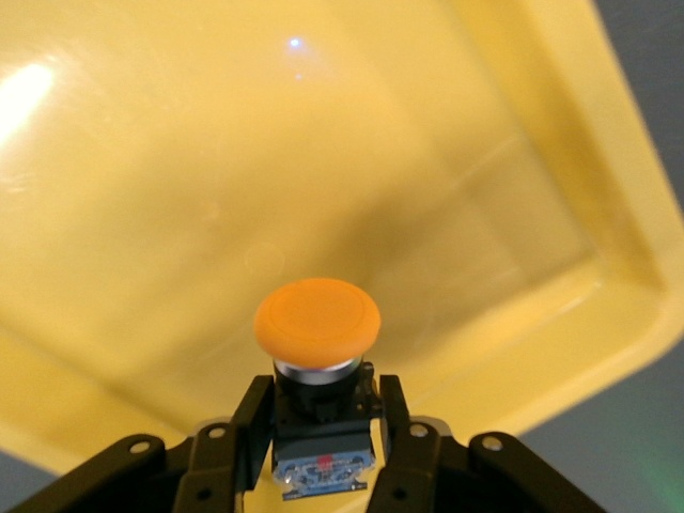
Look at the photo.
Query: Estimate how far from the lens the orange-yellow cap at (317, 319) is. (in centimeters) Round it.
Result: Approx. 13 cm
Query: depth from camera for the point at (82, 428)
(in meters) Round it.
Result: Approx. 0.18 m
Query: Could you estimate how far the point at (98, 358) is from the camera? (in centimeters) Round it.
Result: Approx. 19 cm
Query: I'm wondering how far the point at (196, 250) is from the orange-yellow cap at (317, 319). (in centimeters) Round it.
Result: Approx. 7 cm
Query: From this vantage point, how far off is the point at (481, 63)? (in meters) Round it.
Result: Approx. 0.14 m
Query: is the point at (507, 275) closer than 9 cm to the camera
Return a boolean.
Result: False
